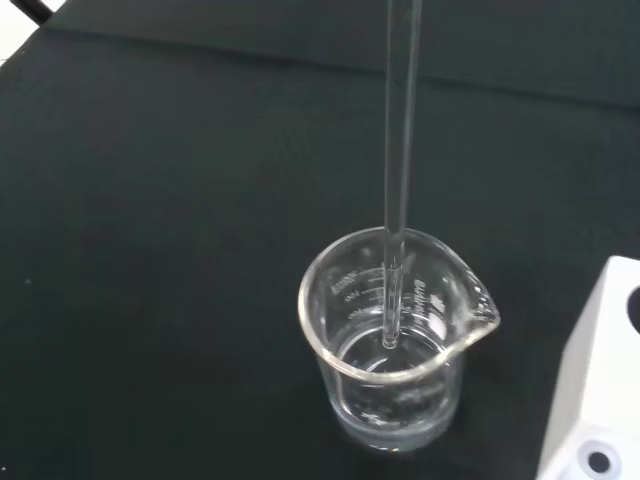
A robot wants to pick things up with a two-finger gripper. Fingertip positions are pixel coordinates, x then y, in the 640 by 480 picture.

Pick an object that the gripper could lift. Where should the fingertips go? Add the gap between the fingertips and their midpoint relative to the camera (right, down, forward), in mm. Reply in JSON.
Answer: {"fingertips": [[291, 337], [509, 329]], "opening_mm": 90, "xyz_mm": [31, 38, 254]}

